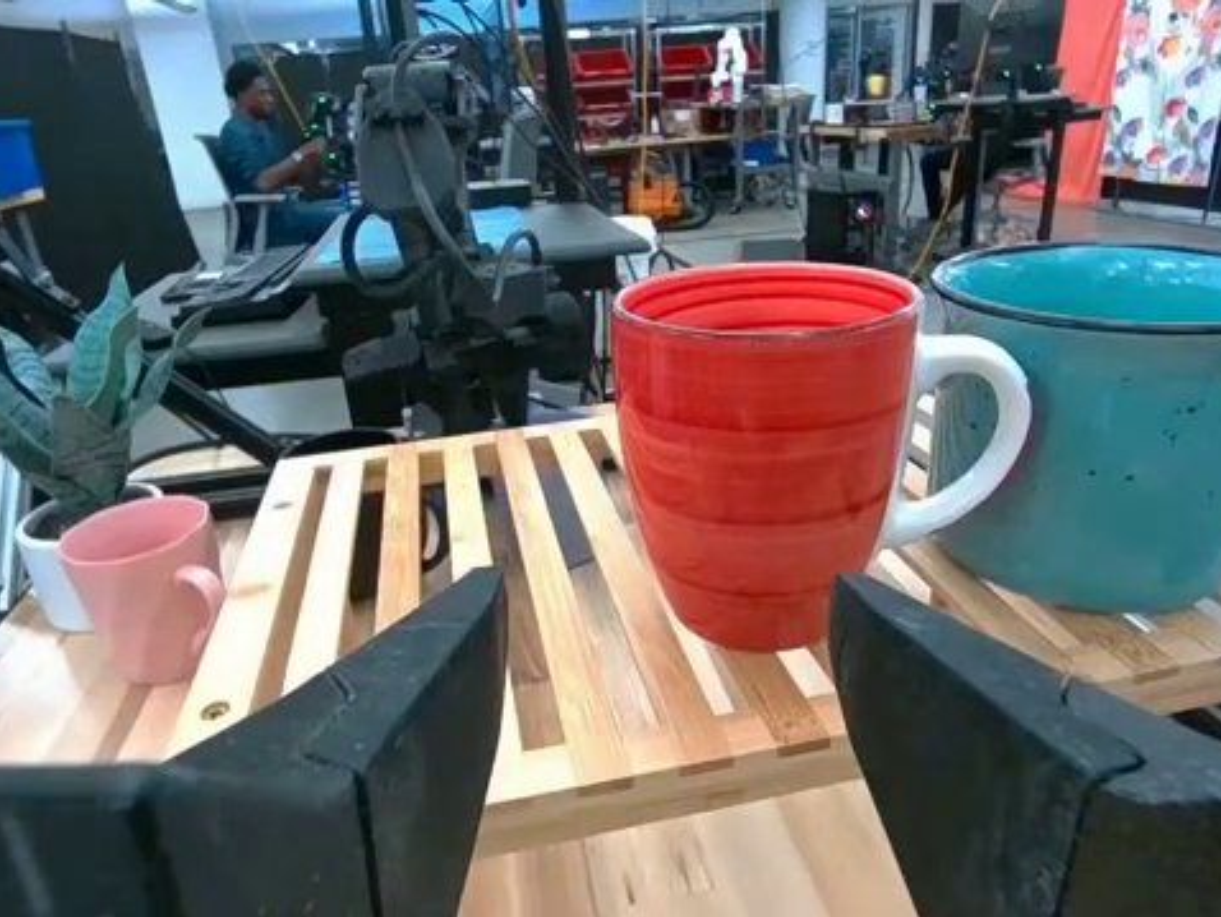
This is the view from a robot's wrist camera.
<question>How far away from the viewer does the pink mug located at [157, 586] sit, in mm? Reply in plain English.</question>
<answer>The pink mug located at [157, 586] lies at roughly 546 mm from the camera.</answer>
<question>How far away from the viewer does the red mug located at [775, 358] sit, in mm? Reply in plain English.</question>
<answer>The red mug located at [775, 358] lies at roughly 209 mm from the camera.</answer>
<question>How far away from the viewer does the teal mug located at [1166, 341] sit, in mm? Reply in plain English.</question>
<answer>The teal mug located at [1166, 341] lies at roughly 222 mm from the camera.</answer>
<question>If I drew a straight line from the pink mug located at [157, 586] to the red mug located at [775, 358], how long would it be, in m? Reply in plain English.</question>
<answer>The pink mug located at [157, 586] and the red mug located at [775, 358] sit about 0.490 m from each other.</answer>
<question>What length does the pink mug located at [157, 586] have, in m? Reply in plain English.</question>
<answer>The object referred to as the pink mug located at [157, 586] is roughly 0.132 m long.</answer>
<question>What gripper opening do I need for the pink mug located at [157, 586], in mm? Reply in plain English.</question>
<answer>From the image, the width of the pink mug located at [157, 586] is estimated at 90 mm.</answer>
